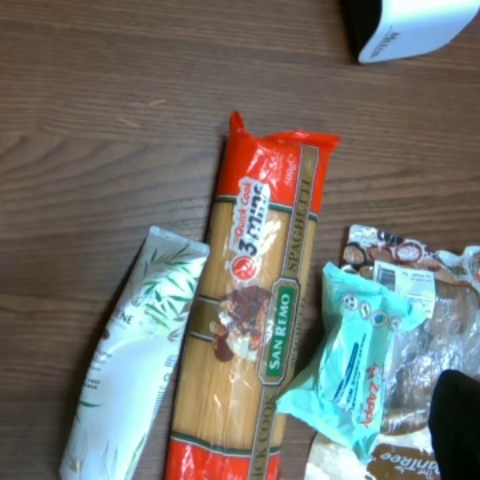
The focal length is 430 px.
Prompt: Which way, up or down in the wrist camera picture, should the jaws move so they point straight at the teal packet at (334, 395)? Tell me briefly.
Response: I'd say down.

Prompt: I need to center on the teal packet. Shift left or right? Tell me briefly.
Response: Right, no doubt.

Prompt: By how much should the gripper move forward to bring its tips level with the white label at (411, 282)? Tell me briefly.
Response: 231 millimetres along the approach axis.

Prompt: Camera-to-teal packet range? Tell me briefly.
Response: Its depth is about 309 millimetres.

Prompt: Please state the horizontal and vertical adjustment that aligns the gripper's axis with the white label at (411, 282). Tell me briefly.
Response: Go 176 millimetres right and 112 millimetres down.

